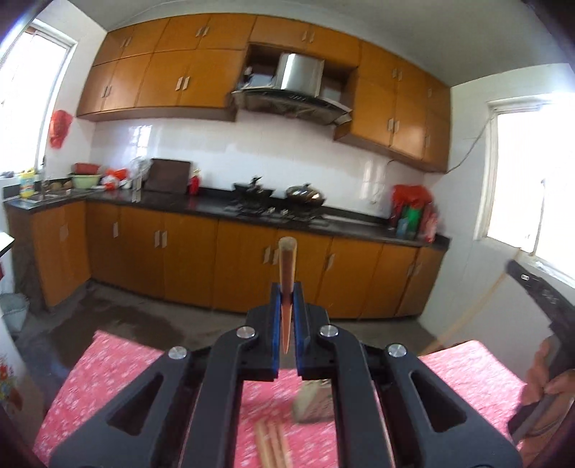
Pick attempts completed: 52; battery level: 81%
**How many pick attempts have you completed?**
52 pick attempts.

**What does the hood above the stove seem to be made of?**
It seems to be made of shiny metal, perhaps stainless steel.

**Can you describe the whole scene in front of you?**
I see a kitchen with wooden cabinets above and below a dark counter, and pots on the stove. Closer to me is a table with a pink and white patterned cover, and dark gripper parts are in the foreground. Bright windows are on both sides, and someone's hand is holding a dark object at the right edge.

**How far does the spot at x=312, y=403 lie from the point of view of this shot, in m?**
0.27 m

